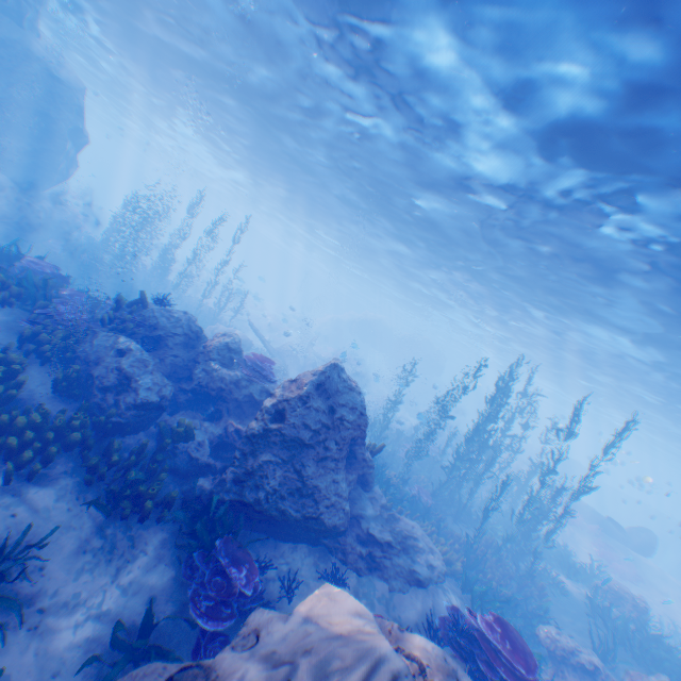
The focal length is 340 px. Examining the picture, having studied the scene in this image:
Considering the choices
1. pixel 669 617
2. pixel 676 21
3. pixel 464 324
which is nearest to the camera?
pixel 676 21

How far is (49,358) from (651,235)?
16.9m

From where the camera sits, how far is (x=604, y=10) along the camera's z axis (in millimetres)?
6012

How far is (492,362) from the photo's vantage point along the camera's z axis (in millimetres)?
54781

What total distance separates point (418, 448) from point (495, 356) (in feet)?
125

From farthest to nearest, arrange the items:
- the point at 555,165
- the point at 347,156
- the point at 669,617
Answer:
1. the point at 669,617
2. the point at 347,156
3. the point at 555,165

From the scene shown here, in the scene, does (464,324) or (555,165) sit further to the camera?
(464,324)

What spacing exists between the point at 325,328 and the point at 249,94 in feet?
99.6

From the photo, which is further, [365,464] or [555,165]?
[555,165]

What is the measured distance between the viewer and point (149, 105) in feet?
89.8

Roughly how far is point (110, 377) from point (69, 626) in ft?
15.0

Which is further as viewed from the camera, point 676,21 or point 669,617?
point 669,617

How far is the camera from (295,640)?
3953 millimetres

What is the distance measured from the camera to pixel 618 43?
250 inches

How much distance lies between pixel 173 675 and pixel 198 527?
2.64 m

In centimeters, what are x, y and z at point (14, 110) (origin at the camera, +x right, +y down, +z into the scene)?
(-1649, -1165, 1722)

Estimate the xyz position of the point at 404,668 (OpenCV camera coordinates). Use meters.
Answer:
(0.56, 2.86, 2.96)

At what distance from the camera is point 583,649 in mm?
10242

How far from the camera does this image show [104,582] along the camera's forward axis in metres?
5.73

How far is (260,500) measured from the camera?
692 centimetres

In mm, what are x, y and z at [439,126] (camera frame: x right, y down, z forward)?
(3223, -6946, 11031)

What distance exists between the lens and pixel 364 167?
54.6 feet

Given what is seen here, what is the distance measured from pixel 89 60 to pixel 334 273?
136 ft
